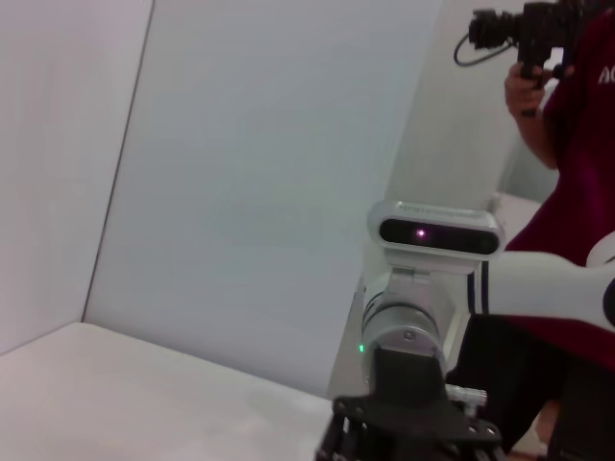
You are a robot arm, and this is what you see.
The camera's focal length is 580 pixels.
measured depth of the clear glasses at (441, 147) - Not in view
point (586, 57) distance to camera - 40.2 inches
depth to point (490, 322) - 43.7 inches
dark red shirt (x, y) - (577, 192)
